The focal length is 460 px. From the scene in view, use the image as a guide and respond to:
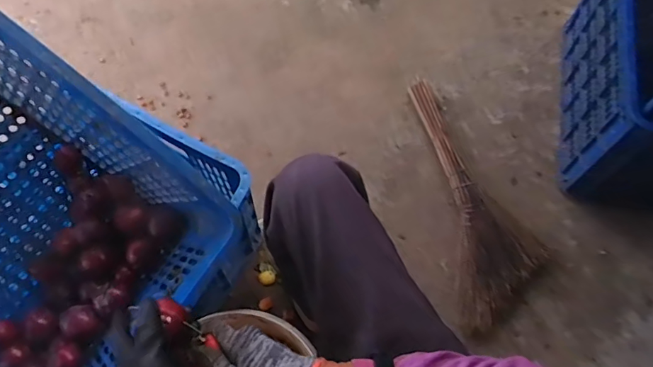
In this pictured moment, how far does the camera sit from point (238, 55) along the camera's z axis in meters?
1.167

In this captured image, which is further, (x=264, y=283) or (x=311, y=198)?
(x=264, y=283)

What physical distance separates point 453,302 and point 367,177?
0.327 m

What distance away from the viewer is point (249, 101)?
44.74 inches

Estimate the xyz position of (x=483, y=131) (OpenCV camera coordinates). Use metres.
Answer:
(0.375, -0.124, 1.109)

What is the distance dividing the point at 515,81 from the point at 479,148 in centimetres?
22.4

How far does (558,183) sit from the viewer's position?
3.450 feet

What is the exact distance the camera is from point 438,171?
1066 millimetres

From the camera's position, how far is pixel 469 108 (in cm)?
113.1

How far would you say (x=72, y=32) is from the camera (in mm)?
1195

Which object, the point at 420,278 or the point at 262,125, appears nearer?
the point at 420,278

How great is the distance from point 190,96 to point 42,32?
421mm

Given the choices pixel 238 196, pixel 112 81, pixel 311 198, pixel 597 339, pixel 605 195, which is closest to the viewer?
pixel 311 198

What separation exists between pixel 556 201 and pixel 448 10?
0.552 metres

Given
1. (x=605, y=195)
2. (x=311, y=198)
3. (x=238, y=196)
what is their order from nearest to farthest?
(x=311, y=198) → (x=238, y=196) → (x=605, y=195)

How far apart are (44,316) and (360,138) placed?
705 mm

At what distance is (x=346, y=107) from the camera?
1.112m

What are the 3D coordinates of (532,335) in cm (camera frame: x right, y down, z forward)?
(41.3, 30.4, 92.8)

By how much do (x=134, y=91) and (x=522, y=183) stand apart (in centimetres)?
95.1

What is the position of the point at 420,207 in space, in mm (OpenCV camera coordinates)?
(207, 52, 1025)

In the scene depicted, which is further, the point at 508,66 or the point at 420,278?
the point at 508,66

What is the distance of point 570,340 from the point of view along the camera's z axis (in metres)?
0.916

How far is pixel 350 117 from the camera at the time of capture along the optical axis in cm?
110.3
